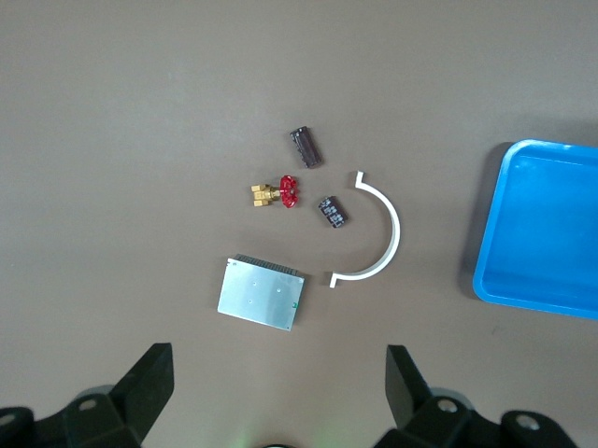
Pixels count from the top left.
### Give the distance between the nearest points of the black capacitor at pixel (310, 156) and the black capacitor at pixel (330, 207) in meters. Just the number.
0.053

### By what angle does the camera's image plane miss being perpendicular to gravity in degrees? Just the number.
11

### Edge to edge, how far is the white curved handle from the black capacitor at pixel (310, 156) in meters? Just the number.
0.060

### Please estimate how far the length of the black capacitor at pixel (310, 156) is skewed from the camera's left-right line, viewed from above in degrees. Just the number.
64

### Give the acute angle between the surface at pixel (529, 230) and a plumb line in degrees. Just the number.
90

